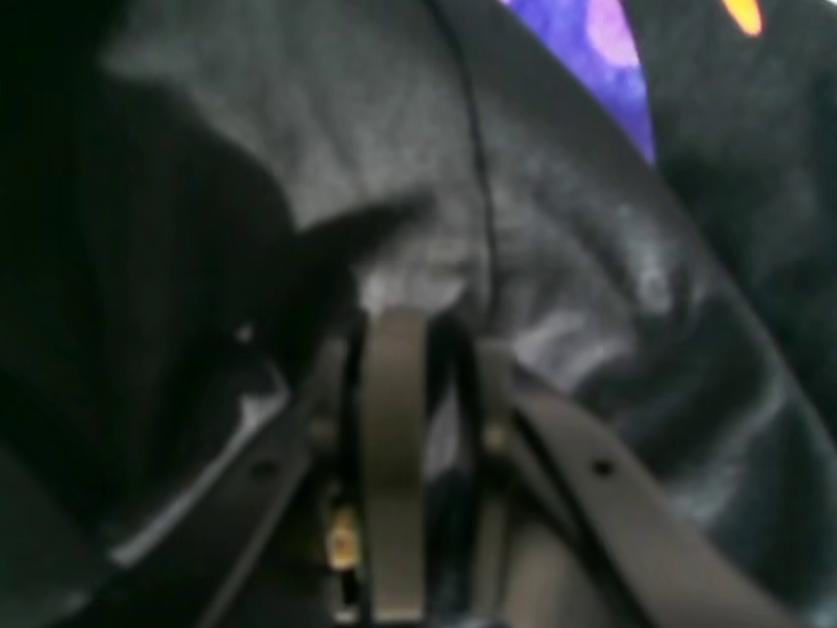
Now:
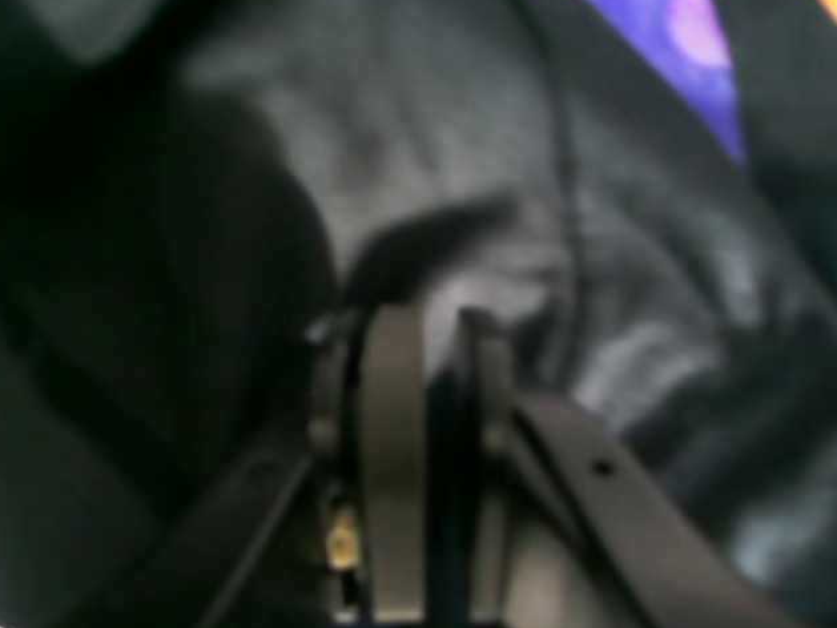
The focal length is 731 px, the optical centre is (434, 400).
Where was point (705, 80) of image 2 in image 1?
[618, 80]
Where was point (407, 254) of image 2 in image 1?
[330, 251]
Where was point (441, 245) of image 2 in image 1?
[362, 241]
